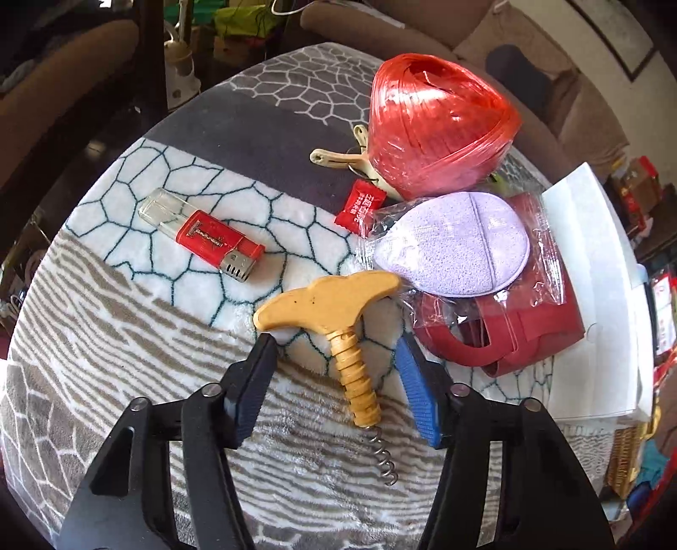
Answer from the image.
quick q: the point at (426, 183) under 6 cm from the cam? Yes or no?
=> no
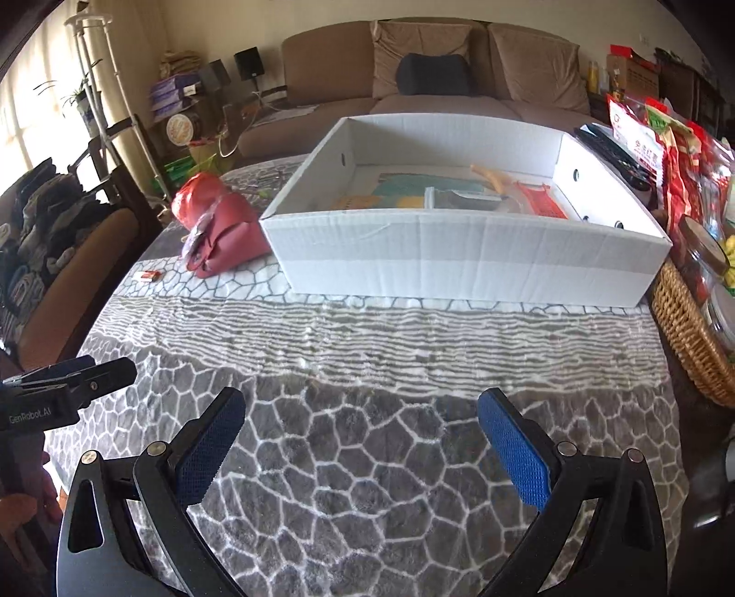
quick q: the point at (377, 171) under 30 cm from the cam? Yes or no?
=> no
